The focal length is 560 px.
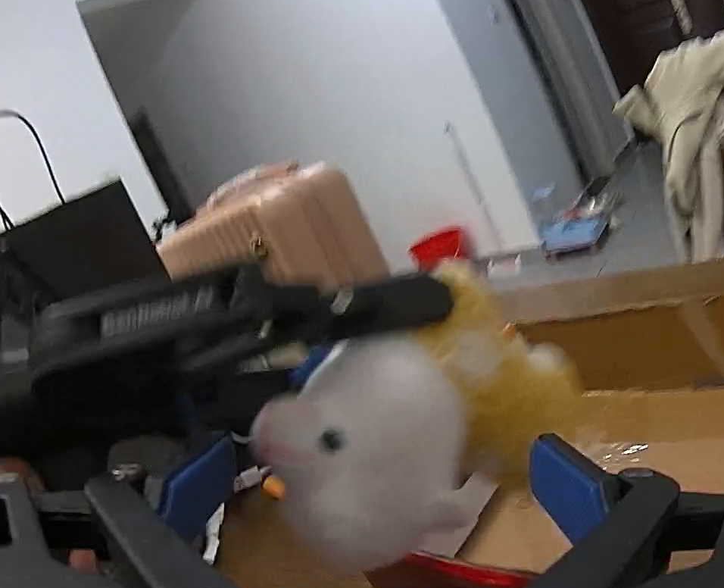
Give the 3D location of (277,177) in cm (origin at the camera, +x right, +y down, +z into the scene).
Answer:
(-10.5, -14.4, 68.2)

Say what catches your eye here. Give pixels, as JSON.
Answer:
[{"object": "black paper bag", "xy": [26, 248]}]

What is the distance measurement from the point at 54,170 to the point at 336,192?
2.399 m

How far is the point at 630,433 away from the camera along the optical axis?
34.4 centimetres

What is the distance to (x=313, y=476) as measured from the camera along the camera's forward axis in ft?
0.570

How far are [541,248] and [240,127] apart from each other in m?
2.200

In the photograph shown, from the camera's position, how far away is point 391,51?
9.249 feet

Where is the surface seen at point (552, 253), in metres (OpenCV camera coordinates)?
(0.986, -0.214, 2.806)

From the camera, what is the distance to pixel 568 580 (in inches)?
2.36

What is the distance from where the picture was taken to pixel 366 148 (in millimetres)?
3226

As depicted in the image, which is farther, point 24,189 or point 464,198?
point 464,198

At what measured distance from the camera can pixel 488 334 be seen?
0.638 feet

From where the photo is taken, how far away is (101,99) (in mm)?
2684

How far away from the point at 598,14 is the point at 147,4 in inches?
138.93

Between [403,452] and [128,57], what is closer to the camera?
[403,452]

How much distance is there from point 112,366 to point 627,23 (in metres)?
4.870

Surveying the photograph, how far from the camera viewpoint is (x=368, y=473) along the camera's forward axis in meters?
0.174

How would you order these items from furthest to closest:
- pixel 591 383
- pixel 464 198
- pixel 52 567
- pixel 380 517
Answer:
pixel 464 198 → pixel 591 383 → pixel 380 517 → pixel 52 567
